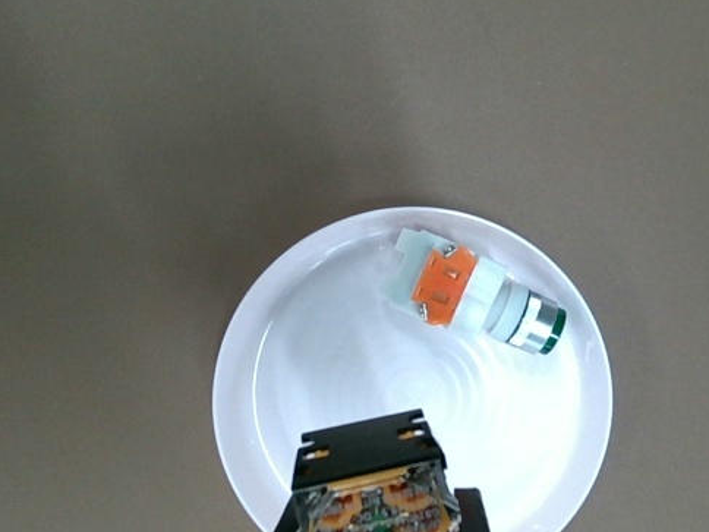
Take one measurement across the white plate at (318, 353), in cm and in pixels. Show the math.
Real span ≈ 18.3 cm
Opposite edges: (217, 364), (611, 384)
Apparent span = √((611 - 217)² + (384 - 364)²) = 395 px
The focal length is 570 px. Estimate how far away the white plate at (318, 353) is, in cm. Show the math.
Depth = focal length × real span / apparent span = 570 × 18.3 / 395 = 26.4 cm
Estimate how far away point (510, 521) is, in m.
0.280
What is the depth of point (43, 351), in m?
0.271
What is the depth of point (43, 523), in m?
0.280
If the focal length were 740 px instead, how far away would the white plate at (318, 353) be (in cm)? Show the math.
Depth = focal length × real span / apparent span = 740 × 18.3 / 395 = 34.3 cm
